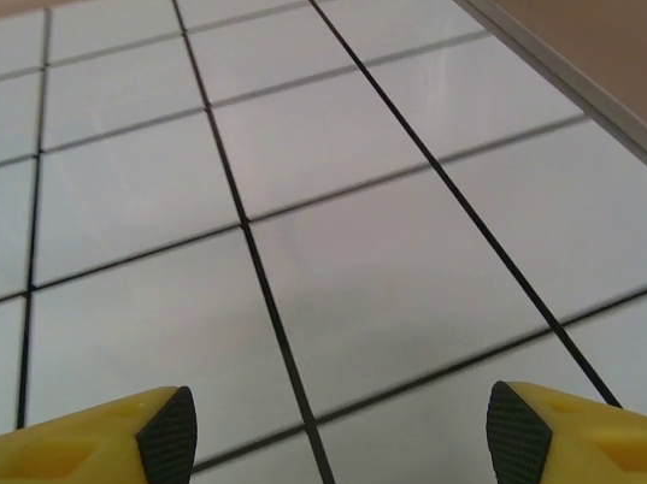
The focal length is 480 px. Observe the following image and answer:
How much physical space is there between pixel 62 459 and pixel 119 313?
14.1 cm

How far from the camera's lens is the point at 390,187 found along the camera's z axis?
0.236 meters

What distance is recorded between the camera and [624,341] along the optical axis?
17.7 cm

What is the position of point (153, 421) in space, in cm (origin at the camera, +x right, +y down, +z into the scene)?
(-2.7, 2.8, 7.6)

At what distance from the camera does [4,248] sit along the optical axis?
0.232 m

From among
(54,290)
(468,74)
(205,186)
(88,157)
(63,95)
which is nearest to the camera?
(54,290)

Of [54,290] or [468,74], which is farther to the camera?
[468,74]

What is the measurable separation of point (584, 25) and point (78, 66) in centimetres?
34.8

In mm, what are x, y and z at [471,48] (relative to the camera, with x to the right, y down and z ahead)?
(97, -126, 306)

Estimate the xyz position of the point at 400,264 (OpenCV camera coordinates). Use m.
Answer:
(0.034, 0.010, 0.208)

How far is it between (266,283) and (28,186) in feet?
0.500

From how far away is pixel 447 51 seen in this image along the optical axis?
1.003ft

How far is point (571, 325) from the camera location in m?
0.183

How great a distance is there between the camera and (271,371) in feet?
0.598

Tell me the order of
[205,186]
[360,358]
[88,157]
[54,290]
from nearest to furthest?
[360,358] → [54,290] → [205,186] → [88,157]

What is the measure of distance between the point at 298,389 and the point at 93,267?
0.114m

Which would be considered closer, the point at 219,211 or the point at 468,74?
the point at 219,211

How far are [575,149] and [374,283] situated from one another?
0.435 feet

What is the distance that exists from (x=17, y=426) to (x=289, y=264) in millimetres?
120

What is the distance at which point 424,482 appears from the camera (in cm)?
15.4

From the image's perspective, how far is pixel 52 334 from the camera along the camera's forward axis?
0.658 feet

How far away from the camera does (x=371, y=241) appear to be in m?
0.217

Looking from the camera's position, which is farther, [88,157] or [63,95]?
[63,95]
